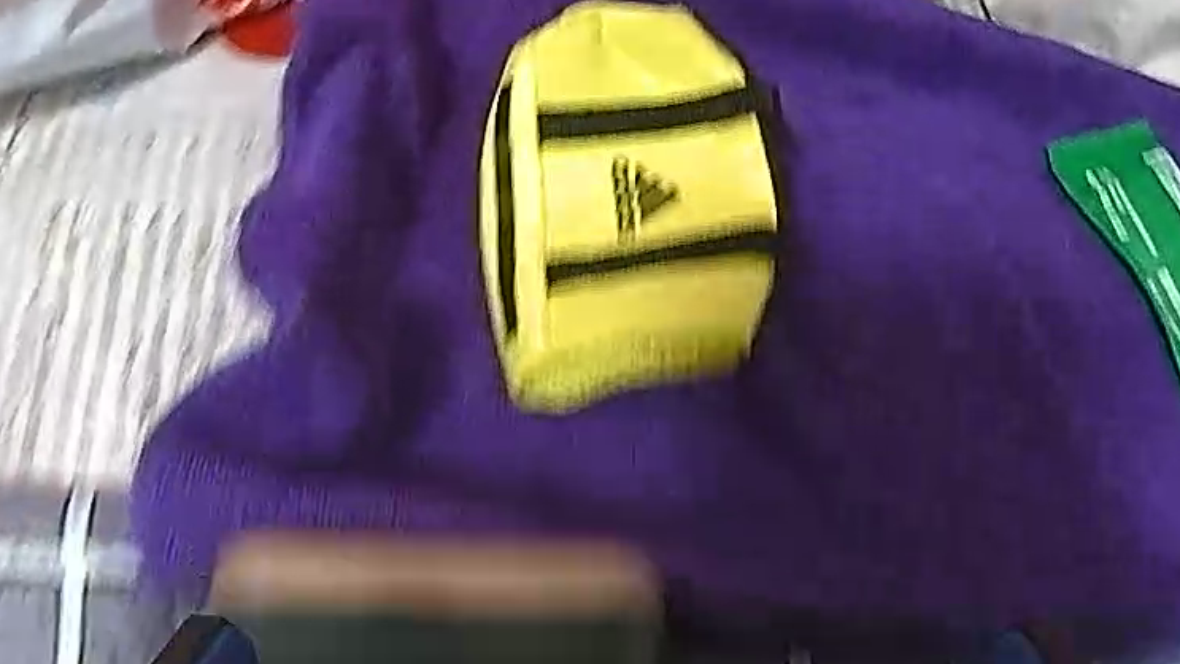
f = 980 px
- The left gripper takes the yellow pouch and the right gripper takes the purple towel at 955,429, both held across their width. Which gripper is opened further, left arm or right arm?
- right arm
- The purple towel at 955,429 never gets reached by a sideways scan starting at the image centre if the scan goes which way, left or right?
- left
- If the yellow pouch and the purple towel at 955,429 were each laid flat in a case, which would need the longer case, the yellow pouch or the purple towel at 955,429?
- the purple towel
